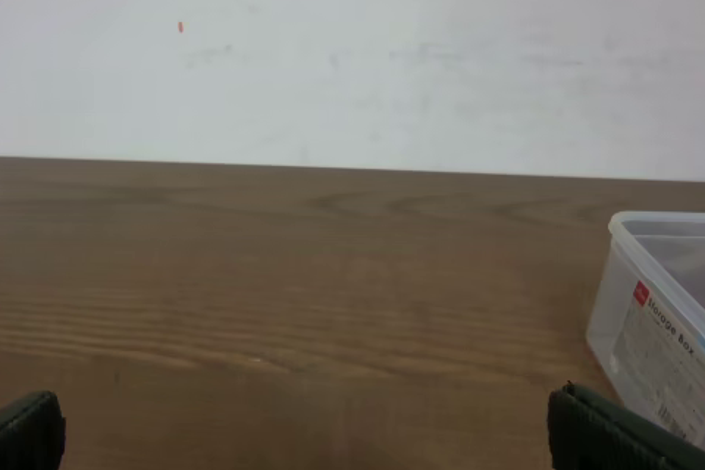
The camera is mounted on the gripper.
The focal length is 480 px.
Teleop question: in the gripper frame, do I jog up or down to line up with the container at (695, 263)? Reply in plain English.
In the end effector's frame, pointing straight at the container at (695, 263) requires the gripper to move down.
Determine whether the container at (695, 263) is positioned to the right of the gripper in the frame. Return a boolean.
True
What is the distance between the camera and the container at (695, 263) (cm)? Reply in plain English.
Measured from the camera, the container at (695, 263) is 33.8cm away.
